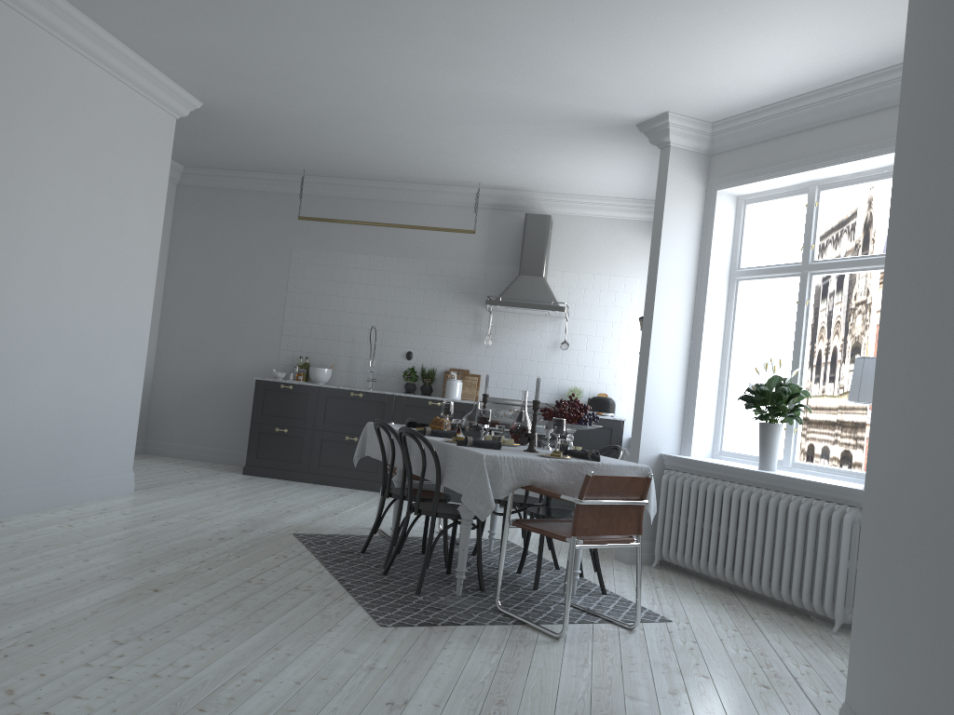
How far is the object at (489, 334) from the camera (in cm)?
895.2
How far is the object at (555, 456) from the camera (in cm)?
453.3
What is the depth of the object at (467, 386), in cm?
903.1
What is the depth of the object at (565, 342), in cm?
881.9
